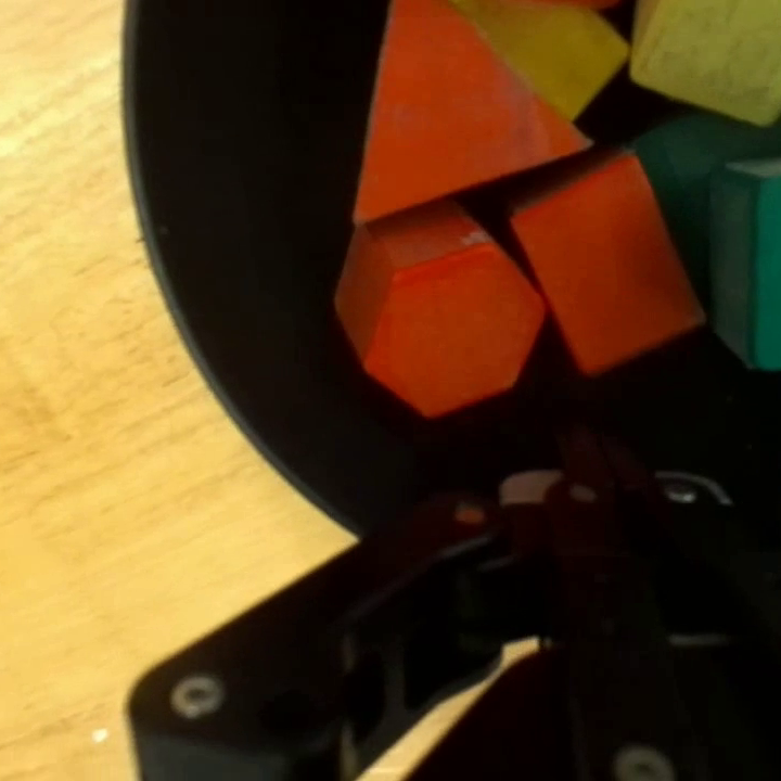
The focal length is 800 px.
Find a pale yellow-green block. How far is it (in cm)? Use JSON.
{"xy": [734, 55], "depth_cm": 13.7}
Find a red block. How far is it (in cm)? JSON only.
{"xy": [440, 307], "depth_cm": 14.9}
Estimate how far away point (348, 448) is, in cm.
15.7
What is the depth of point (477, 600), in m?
0.121
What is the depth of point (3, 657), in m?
0.237
